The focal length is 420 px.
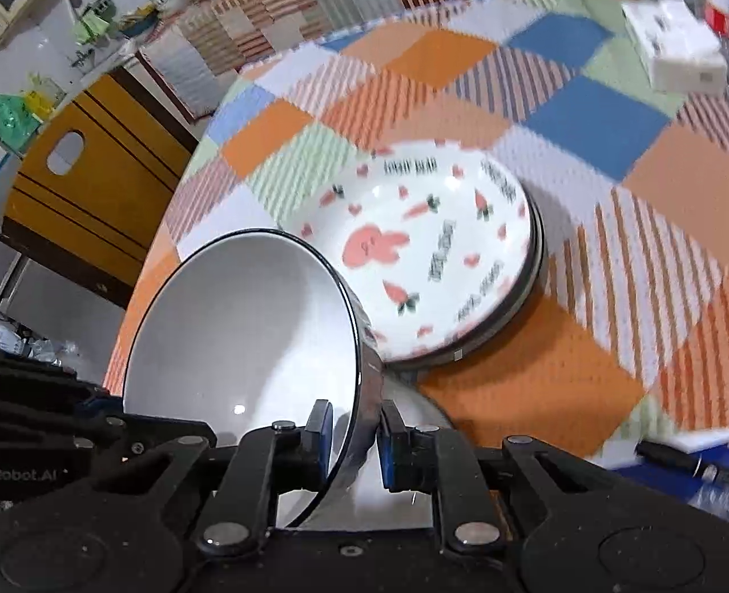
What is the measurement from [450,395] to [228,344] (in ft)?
0.557

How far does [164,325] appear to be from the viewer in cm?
16.4

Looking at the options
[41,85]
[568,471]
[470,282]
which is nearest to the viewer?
[568,471]

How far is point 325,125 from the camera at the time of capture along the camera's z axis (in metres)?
0.509

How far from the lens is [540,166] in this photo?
0.349 metres

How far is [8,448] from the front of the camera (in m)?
0.088

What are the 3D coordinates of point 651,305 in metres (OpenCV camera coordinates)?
(0.205, 0.004, 0.254)

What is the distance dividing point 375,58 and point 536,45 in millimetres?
233

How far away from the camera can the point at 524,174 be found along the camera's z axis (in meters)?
0.352

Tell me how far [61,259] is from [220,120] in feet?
1.158

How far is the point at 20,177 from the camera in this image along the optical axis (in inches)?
20.48

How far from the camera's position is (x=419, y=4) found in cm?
115.4

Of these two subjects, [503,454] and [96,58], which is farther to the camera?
[96,58]

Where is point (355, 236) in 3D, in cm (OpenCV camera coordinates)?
(-0.8, -5.1, 36.2)

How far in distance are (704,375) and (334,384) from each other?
0.249m

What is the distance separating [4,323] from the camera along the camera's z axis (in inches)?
45.98

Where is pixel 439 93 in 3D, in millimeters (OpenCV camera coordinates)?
(89, -238, 455)

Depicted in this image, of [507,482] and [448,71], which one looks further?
[448,71]

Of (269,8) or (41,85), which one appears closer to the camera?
(269,8)

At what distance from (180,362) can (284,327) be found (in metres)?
0.049

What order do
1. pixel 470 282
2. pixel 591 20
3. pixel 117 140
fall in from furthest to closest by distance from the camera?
pixel 117 140 → pixel 591 20 → pixel 470 282

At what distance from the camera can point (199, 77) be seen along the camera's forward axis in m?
1.495

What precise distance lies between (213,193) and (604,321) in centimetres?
48.2
